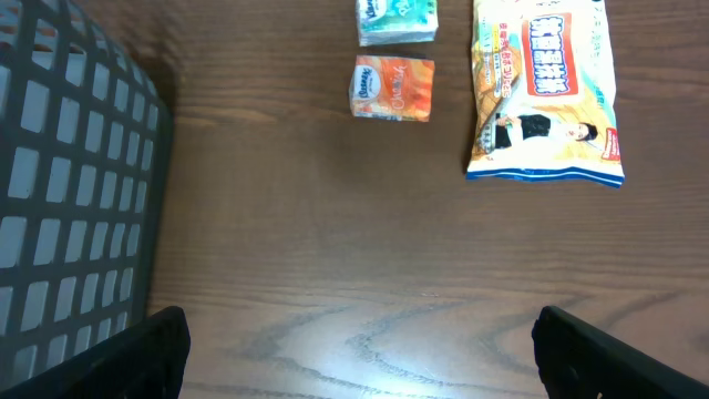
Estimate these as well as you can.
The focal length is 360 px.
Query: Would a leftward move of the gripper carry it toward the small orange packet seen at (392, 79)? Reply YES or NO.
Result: NO.
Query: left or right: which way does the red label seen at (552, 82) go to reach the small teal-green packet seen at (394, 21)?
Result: Left.
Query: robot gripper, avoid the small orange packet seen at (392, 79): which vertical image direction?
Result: Down.
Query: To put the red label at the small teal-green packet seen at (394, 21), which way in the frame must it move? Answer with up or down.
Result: Up.
